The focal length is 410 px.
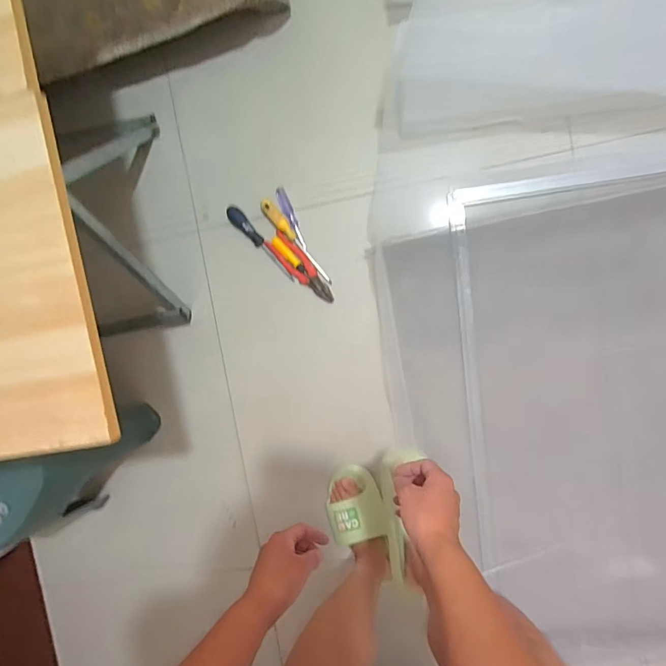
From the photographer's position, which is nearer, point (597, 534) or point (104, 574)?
point (597, 534)

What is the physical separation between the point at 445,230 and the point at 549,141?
0.910ft

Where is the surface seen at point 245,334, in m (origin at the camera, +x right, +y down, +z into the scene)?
(-0.203, 0.004, 0.945)

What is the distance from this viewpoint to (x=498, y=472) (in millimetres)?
889

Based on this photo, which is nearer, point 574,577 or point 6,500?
point 6,500

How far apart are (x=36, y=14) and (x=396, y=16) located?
25.44 inches

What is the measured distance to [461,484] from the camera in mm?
883

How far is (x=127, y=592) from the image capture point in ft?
3.331

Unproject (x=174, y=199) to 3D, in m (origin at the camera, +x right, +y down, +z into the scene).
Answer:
(-0.362, -0.306, 0.926)

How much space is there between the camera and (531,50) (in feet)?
2.637

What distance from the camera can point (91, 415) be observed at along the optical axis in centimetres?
41.3

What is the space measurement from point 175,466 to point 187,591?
0.296m

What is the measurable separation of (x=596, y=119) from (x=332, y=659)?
3.430ft

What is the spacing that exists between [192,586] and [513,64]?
4.446 ft

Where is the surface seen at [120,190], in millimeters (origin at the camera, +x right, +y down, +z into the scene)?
(-499, -333, 952)

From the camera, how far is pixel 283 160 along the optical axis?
981 mm

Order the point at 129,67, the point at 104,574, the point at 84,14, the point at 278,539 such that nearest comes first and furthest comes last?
the point at 278,539
the point at 84,14
the point at 129,67
the point at 104,574

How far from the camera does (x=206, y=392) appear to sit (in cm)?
96.2

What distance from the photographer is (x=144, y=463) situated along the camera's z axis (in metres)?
1.000

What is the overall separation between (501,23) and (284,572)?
3.255 ft

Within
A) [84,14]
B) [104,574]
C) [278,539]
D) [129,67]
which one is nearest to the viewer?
[278,539]

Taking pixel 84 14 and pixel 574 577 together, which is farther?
pixel 574 577

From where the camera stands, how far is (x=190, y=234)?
0.933 metres
